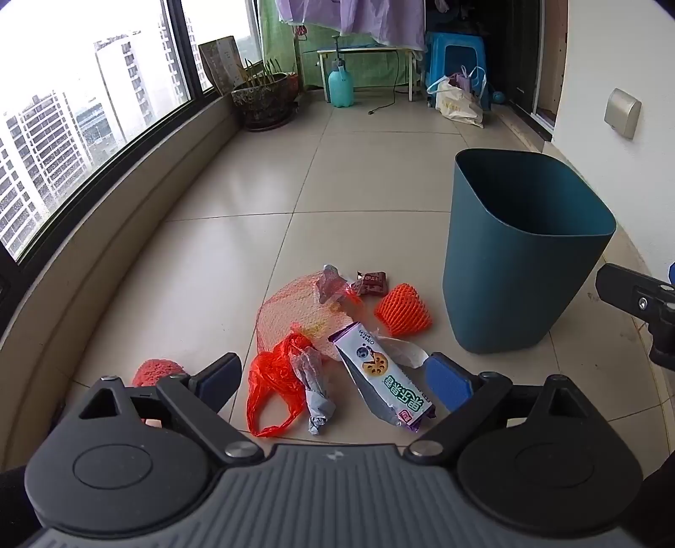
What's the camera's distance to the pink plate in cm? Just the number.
Pink plate not found

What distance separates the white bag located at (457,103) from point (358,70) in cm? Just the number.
79.2

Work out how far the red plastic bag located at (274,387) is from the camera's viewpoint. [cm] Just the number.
47.6

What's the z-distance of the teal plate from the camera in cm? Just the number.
Teal plate not found

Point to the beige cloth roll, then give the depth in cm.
No beige cloth roll in this image

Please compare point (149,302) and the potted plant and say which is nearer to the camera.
point (149,302)

